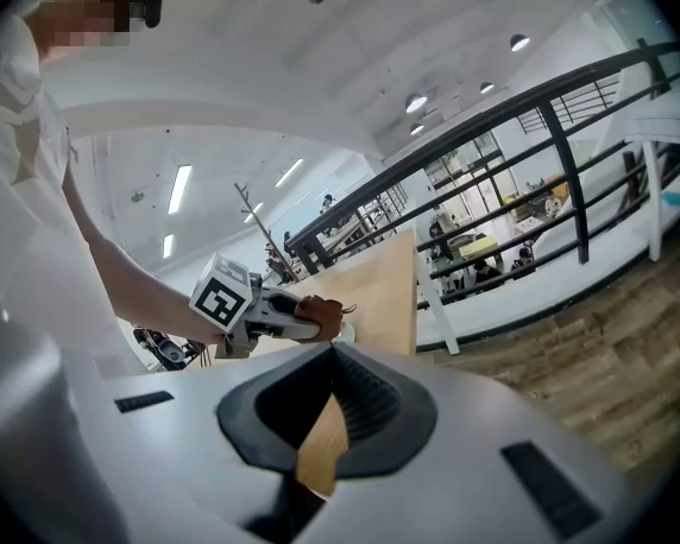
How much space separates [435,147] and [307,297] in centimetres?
73.8

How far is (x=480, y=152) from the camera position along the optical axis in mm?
4946

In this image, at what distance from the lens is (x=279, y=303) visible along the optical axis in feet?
1.005

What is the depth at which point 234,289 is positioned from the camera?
0.198 metres

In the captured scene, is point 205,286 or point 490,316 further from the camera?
point 490,316

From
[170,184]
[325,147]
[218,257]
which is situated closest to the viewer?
[218,257]

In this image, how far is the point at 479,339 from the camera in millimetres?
840

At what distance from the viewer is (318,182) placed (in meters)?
5.108

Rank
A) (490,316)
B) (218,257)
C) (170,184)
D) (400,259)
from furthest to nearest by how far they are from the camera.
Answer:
(170,184), (490,316), (400,259), (218,257)

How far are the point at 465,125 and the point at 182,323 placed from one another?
98.8 centimetres

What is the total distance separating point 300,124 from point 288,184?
3.784m

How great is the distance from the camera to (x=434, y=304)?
0.766 meters

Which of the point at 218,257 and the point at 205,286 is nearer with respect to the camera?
the point at 205,286

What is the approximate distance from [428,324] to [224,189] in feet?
16.937

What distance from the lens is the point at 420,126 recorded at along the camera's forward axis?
4.607m

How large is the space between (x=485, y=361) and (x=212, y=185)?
5278 mm

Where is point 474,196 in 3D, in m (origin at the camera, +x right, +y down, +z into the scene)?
(5.479, -2.932, 5.961)

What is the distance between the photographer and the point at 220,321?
0.650ft

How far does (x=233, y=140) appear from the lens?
2.714 meters

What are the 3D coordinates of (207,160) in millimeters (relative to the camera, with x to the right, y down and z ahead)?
(-2683, -2231, 2709)

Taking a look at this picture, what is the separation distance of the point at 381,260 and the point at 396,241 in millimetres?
139

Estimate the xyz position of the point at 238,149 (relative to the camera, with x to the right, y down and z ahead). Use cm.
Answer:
(-216.3, -261.8, 299.8)

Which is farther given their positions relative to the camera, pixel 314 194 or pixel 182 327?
pixel 314 194
